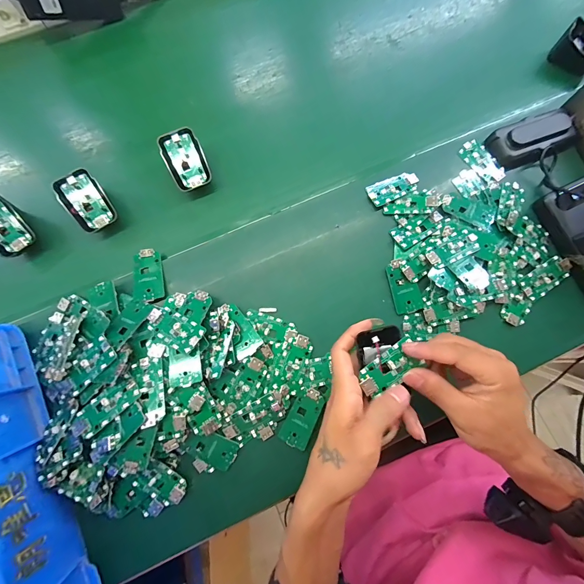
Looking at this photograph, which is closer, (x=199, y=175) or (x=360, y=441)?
(x=360, y=441)

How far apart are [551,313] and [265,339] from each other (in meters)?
0.340

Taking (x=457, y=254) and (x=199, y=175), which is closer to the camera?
(x=457, y=254)

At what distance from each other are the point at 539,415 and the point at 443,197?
3.368 feet

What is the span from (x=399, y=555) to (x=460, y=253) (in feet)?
1.141

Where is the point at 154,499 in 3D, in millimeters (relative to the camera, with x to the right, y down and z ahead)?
(-138, 211, 341)

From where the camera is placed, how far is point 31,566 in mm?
288

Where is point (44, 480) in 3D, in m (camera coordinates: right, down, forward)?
(-0.233, 0.179, 0.328)

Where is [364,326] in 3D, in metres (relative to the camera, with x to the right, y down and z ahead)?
(0.070, 0.032, 0.293)

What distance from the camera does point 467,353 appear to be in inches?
9.71

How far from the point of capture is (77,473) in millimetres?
330

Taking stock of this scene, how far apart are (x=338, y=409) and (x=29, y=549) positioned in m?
0.294

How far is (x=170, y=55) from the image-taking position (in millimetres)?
654

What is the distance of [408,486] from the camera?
38.4cm

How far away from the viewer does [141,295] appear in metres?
0.368

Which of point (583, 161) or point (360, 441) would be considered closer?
point (360, 441)

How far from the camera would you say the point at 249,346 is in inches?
13.73

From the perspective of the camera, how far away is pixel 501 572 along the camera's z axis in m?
0.290

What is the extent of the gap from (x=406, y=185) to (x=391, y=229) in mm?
61

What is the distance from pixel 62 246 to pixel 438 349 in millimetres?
466

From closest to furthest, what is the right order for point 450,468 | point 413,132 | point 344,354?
point 344,354 < point 450,468 < point 413,132

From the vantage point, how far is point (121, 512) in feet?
1.113

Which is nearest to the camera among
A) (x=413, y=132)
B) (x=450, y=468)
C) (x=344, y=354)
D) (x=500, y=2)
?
(x=344, y=354)
